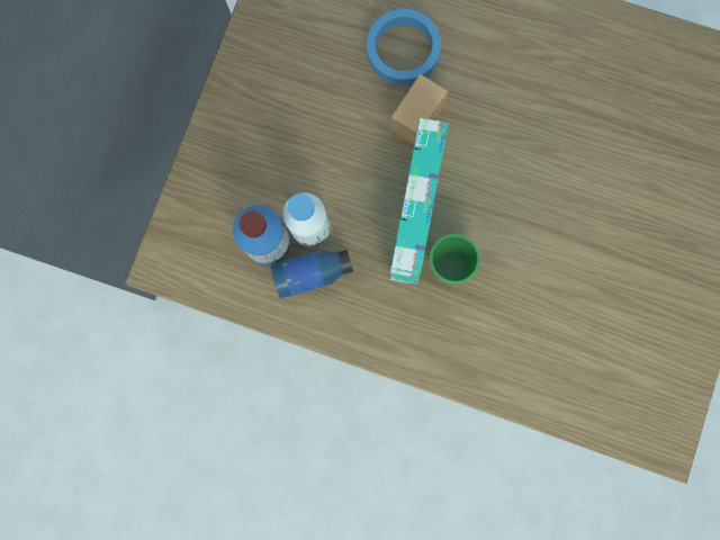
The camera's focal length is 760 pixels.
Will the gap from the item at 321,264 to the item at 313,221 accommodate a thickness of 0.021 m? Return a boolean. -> false
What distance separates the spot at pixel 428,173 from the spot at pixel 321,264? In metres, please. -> 0.176
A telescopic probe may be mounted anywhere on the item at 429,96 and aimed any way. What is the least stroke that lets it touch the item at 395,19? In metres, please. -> 0.007
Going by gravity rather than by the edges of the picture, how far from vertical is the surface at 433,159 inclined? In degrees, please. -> 90
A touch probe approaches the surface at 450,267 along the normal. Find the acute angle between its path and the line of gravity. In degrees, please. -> 0
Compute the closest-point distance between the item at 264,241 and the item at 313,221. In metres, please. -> 0.004
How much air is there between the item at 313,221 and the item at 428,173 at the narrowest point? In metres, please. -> 0.090
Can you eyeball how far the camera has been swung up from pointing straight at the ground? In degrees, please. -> 8
